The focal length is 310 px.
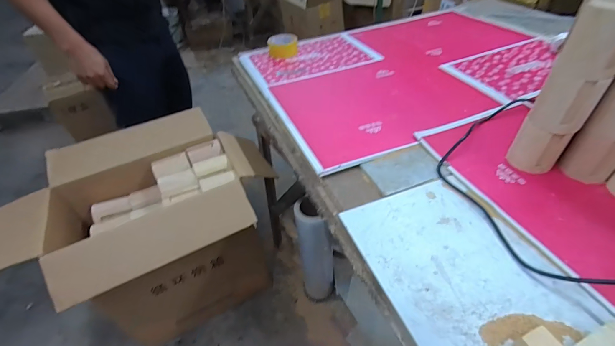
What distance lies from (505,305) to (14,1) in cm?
121.3

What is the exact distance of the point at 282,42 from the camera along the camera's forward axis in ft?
3.580

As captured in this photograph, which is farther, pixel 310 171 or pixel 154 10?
pixel 154 10

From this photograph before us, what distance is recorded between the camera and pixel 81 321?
3.759ft

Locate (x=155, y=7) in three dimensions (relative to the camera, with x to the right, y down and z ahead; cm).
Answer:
(-50.7, -55.4, 102.4)

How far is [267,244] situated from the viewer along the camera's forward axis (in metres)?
1.277

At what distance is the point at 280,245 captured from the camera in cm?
133.9

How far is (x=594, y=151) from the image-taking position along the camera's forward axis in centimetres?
53.1

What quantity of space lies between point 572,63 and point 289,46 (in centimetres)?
82.4

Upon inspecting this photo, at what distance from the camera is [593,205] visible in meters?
0.516

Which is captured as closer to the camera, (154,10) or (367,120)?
(367,120)

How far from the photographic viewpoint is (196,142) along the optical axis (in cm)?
96.3

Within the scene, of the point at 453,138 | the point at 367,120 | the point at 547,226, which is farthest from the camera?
the point at 367,120

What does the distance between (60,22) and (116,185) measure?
18.42 inches

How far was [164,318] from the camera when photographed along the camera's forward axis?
106.3 centimetres

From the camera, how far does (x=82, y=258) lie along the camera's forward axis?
0.652 metres

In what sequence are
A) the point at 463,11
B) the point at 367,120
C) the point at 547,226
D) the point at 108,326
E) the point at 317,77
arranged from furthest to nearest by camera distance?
1. the point at 463,11
2. the point at 108,326
3. the point at 317,77
4. the point at 367,120
5. the point at 547,226

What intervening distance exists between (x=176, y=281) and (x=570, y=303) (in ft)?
2.966

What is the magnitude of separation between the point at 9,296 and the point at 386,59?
1.674 m

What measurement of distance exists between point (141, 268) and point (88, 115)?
1.032m

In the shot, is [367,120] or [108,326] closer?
[367,120]

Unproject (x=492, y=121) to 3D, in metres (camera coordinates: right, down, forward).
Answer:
(0.428, -0.119, 0.710)

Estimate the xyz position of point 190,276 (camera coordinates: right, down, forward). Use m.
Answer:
(-0.359, 0.318, 0.941)
